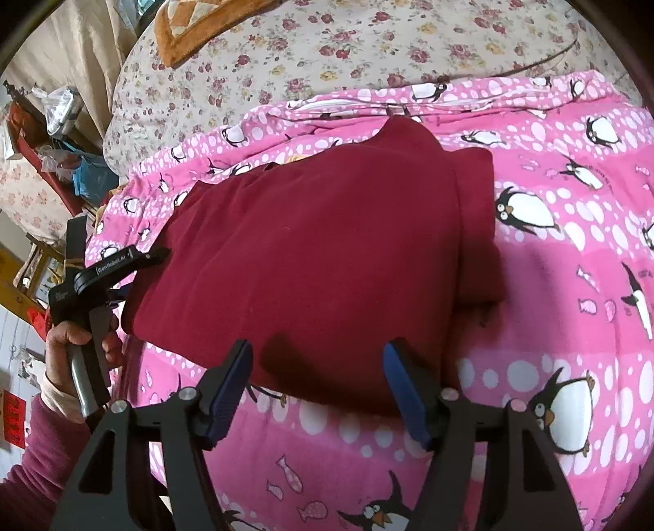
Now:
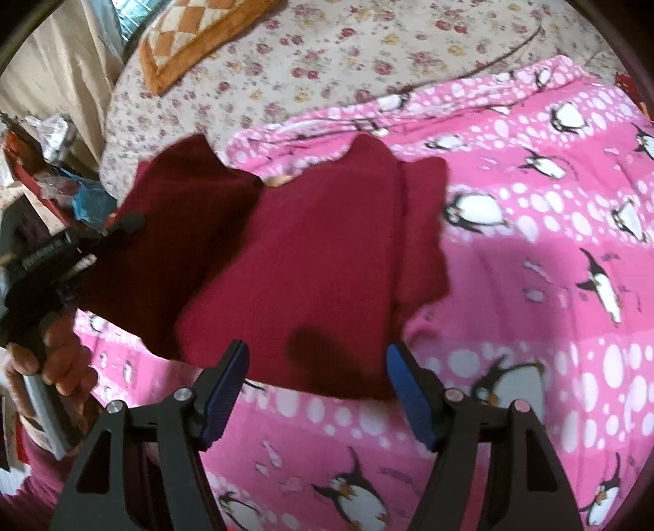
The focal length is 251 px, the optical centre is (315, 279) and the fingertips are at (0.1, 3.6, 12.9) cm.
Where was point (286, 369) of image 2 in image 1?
[306, 376]
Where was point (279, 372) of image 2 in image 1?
[298, 380]
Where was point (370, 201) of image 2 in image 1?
[408, 189]
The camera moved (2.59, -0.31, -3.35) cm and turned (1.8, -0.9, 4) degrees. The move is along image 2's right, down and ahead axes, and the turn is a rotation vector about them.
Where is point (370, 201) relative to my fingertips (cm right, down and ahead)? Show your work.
Match in image 1: (408, 189)
Lens distortion: too large to triangulate
Estimated depth ≈ 17.8 cm
Right of the camera ≈ 4.1 cm
Down from the camera ≈ -5.8 cm
From the fingertips = (right, down, depth) - fingertips = (4.1, -5.8, 17.8) - (0.1, 3.6, 12.9) = (4.0, -9.4, 4.9) cm
If I closed now, would that point be between the fingertips? no
